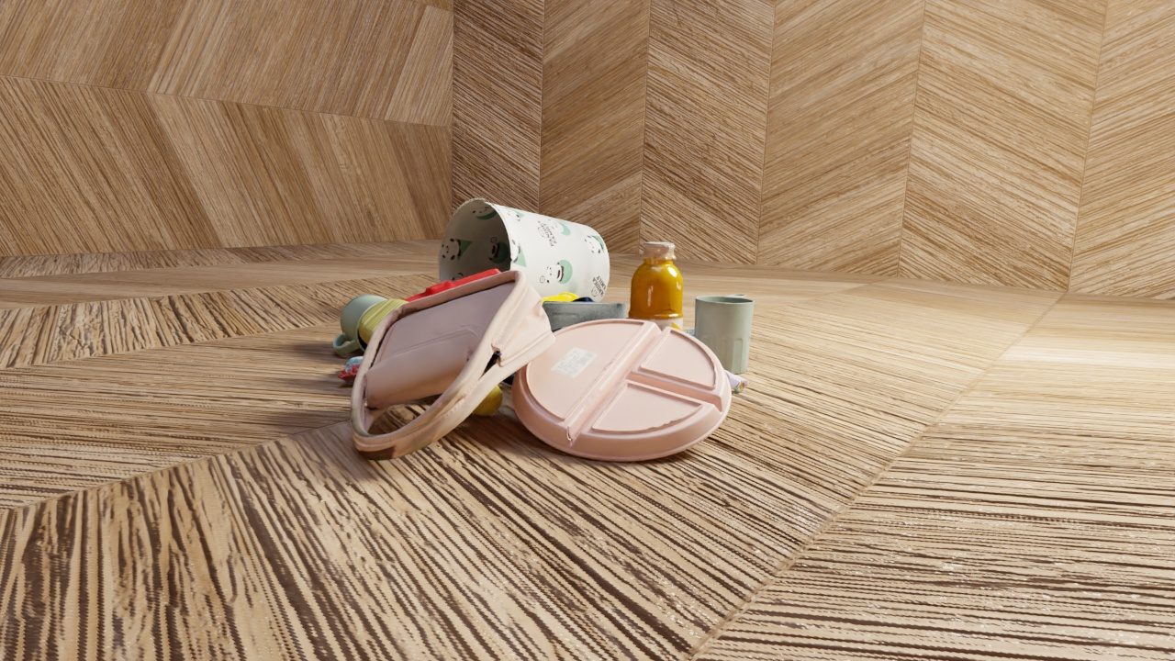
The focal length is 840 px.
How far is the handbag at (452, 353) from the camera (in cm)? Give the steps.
Opposite edges: (354, 445), (538, 292)
Actual span ≈ 23.6 cm
Apparent span = √((538 − 354)² + (445 − 292)²) = 239 px
Distance = focal length × actual span / apparent span = 840 × 23.6 / 239 = 82.9 cm
